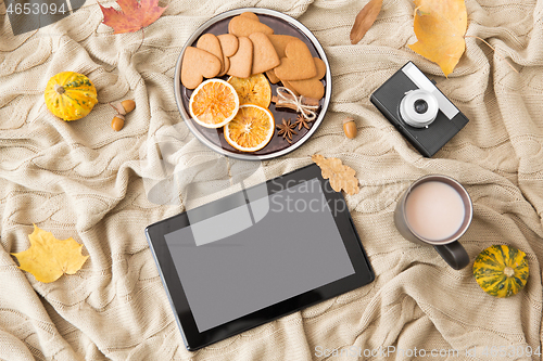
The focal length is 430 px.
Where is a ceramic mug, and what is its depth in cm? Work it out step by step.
Pixel: (437, 216)
Edges: (417, 180), (463, 267)
Span in the image = sqrt((463 - 417)**2 + (267 - 180)**2) = 98 px
Real span ~ 12.1 cm
Distance = focal length * real span / span in the image = 430 * 12.1 / 98 = 53.1 cm
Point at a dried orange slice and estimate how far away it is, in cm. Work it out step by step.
Pixel: (213, 103)
Edges: (192, 118), (235, 89)
Span in the image = sqrt((235 - 192)**2 + (118 - 89)**2) = 52 px
Real span ~ 6.7 cm
Distance = focal length * real span / span in the image = 430 * 6.7 / 52 = 55.4 cm
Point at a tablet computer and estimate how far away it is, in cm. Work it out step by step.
Pixel: (256, 256)
Edges: (165, 288), (352, 223)
Span in the image = sqrt((352 - 165)**2 + (288 - 223)**2) = 198 px
Real span ~ 25.8 cm
Distance = focal length * real span / span in the image = 430 * 25.8 / 198 = 56.0 cm
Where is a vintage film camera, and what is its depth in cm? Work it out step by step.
Pixel: (418, 110)
Edges: (387, 80), (450, 139)
Span in the image = sqrt((450 - 387)**2 + (139 - 80)**2) = 86 px
Real span ~ 11.5 cm
Distance = focal length * real span / span in the image = 430 * 11.5 / 86 = 57.5 cm
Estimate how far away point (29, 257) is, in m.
0.574
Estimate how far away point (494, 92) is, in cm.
61.5
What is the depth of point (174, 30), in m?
0.610
